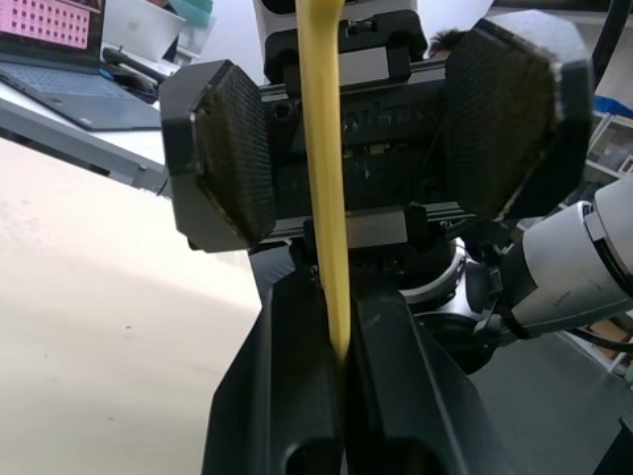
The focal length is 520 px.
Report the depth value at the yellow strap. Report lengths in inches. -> 2.4 in
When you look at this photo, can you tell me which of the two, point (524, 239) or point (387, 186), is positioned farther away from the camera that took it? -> Point (524, 239)
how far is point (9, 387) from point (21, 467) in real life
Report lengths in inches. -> 2.1 in
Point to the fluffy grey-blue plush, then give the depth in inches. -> Not in this picture
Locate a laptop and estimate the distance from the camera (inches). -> (50, 15), 35.6 in
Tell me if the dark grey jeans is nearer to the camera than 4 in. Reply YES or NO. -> Dark grey jeans not found
